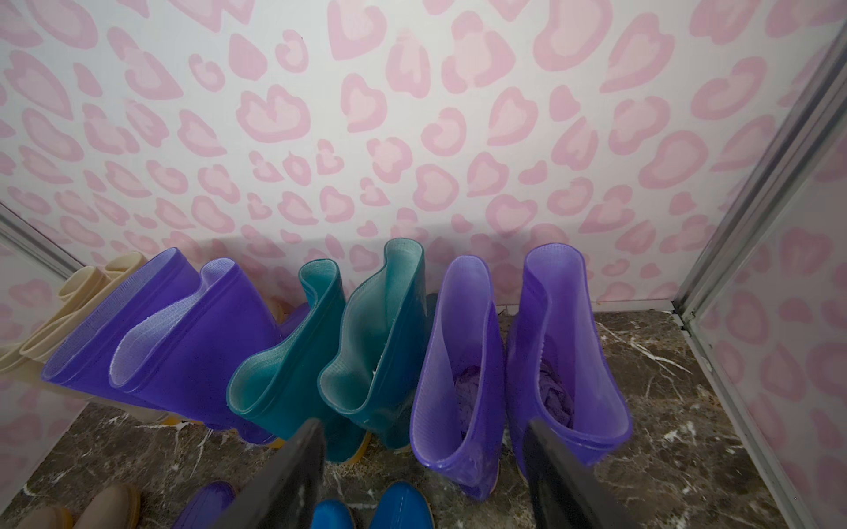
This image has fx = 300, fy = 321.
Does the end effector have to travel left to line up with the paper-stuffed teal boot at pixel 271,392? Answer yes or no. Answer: Yes.
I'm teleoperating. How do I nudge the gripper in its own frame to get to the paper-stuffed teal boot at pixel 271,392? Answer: 122 mm left, 106 mm down, 110 mm forward.
